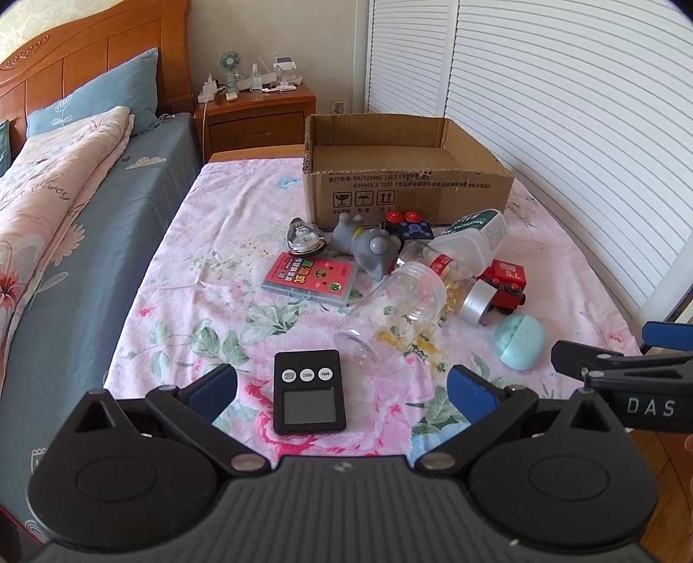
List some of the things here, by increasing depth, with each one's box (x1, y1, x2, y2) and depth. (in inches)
black digital timer: [273, 350, 346, 434], 9.0 in
clear plastic jar: [334, 262, 447, 369], 9.4 in
clear plastic jar: [397, 240, 497, 324], 10.1 in
white plastic bottle: [430, 209, 507, 276], 10.7 in
red toy truck: [479, 259, 526, 314], 11.2 in
gray elephant toy: [327, 213, 399, 281], 11.6 in
cardboard box: [303, 114, 513, 229], 18.6 in
wooden nightstand: [194, 84, 316, 163], 42.5 in
white plastic bottle: [250, 63, 262, 91], 45.3 in

